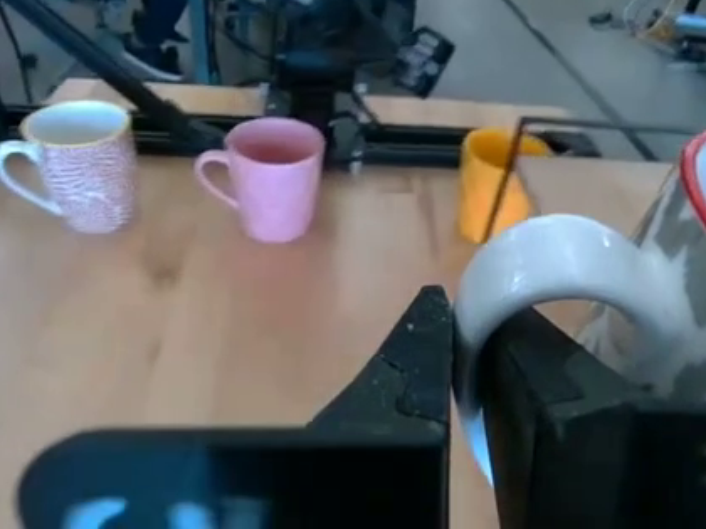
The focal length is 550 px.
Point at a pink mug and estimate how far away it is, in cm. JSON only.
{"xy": [276, 173], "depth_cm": 48.6}
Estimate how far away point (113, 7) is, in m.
2.12
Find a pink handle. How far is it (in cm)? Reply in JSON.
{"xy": [212, 157], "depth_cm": 51.2}
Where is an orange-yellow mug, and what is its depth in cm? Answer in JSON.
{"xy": [488, 141], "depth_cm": 57.4}
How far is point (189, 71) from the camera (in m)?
2.24
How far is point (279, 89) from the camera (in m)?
0.62
